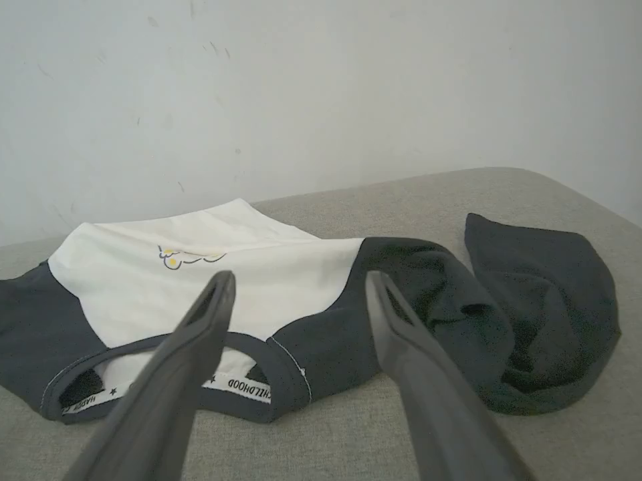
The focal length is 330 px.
what is distance of the pale wall @ x=277, y=87 to the camera
In inches, please.
20.6in
Is the spot at pixel x=119, y=67 more in the foreground than the spot at pixel x=95, y=162?
yes
what depth is the spot at pixel x=351, y=97 at
In inches, please.
21.2in
The spot at pixel x=247, y=155: how much farther than the spot at pixel x=385, y=435? In inches, please.
15.5in
When you look at this picture and think about how far things are from the camera, which would you say is nearer, the spot at pixel x=274, y=222 or the spot at pixel x=71, y=432?
the spot at pixel x=71, y=432
What distance separates the spot at pixel x=247, y=155 from the pale wall @ x=277, y=87? In inches, please.
4.9in
